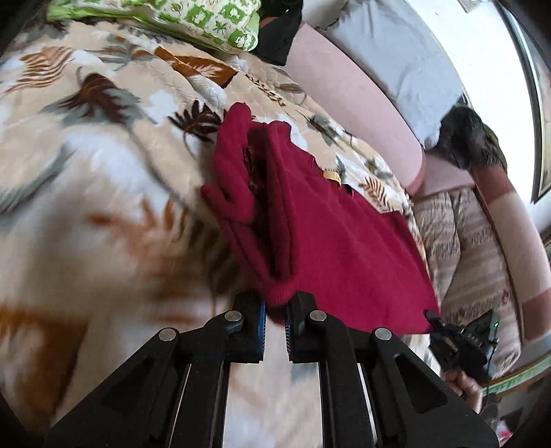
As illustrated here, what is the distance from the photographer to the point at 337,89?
46.2 cm

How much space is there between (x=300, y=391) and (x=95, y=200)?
0.802ft

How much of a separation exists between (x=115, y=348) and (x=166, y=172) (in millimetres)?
145

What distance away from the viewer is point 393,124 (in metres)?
0.555

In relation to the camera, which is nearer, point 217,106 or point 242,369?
point 242,369

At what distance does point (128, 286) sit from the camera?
0.398 feet

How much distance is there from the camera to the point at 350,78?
45.9 cm

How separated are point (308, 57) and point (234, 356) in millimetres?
586

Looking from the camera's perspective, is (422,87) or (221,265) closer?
(221,265)

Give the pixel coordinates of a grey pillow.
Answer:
(396, 52)

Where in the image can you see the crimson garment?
(320, 241)

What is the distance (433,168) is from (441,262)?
1.409ft

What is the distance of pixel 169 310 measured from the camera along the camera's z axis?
134mm

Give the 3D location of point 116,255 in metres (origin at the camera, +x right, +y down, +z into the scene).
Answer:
(-0.112, 0.021, 0.122)

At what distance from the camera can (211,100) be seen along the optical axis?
0.800ft

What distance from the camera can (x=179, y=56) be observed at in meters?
0.237

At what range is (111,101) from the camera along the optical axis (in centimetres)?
13.5

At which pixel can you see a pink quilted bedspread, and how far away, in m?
(348,97), 0.478 m

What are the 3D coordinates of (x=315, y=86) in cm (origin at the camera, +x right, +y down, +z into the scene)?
(11.0, -35.5, 44.9)

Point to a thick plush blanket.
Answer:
(86, 165)

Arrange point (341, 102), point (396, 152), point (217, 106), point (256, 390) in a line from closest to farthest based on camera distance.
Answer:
1. point (256, 390)
2. point (217, 106)
3. point (341, 102)
4. point (396, 152)
